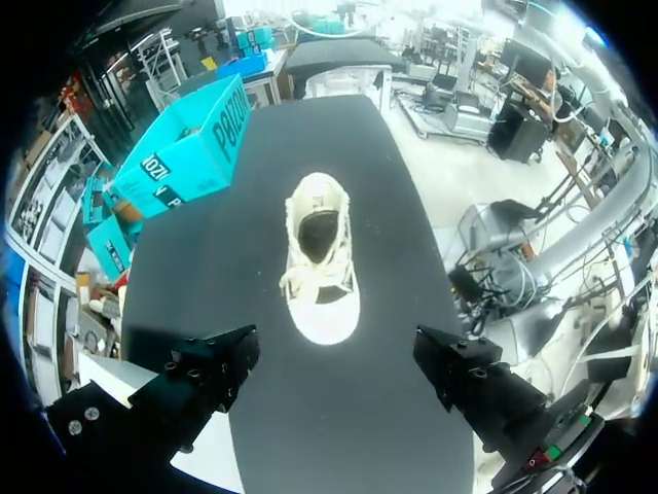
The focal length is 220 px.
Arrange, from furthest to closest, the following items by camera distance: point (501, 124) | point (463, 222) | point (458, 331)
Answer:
point (501, 124) → point (463, 222) → point (458, 331)

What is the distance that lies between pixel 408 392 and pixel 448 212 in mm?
1257

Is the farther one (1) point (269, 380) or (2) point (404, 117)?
(2) point (404, 117)

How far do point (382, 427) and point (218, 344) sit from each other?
27.5 cm

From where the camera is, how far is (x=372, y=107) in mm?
545

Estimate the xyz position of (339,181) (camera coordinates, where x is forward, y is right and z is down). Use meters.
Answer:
(0.405, 0.008, -0.140)

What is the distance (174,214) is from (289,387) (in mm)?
450

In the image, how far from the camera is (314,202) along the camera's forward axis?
1.162 ft

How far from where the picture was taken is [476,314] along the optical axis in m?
0.850

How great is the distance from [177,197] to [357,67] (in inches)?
44.69

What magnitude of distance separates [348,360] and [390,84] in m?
1.426

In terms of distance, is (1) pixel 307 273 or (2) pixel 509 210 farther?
(2) pixel 509 210

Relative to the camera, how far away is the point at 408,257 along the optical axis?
1.082ft

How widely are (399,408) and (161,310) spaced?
1.448 feet

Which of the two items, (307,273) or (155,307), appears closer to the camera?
(307,273)

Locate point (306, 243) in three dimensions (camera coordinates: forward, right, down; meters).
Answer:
(0.278, -0.037, -0.013)

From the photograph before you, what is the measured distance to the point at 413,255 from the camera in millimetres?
331

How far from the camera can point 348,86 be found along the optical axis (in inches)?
71.46

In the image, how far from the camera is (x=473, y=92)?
4.057 feet

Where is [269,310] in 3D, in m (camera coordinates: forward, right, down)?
(0.307, -0.098, 0.084)

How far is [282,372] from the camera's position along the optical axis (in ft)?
0.874

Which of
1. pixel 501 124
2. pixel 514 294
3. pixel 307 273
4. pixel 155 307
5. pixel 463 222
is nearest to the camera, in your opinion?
pixel 307 273

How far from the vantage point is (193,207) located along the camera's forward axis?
409 mm
